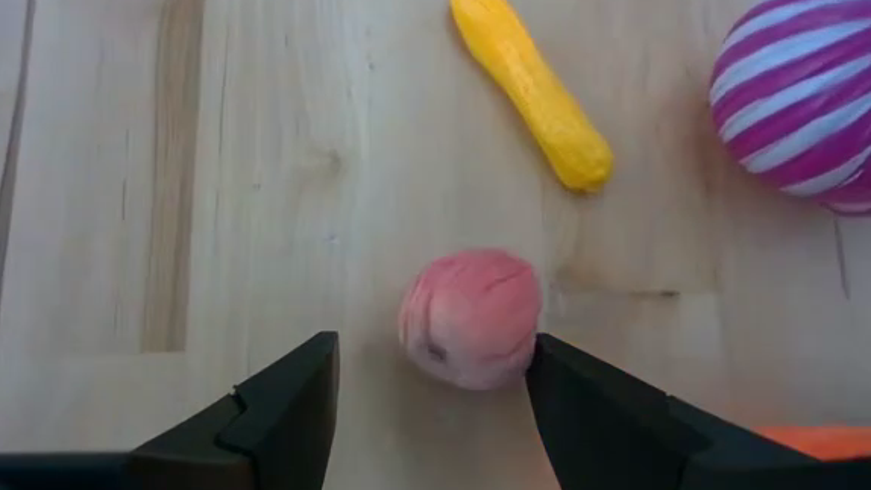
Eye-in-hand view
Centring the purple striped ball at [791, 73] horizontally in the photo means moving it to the left.
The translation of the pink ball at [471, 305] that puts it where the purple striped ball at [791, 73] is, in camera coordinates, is 2.6 inches right, 1.9 inches up and 0.2 inches forward.
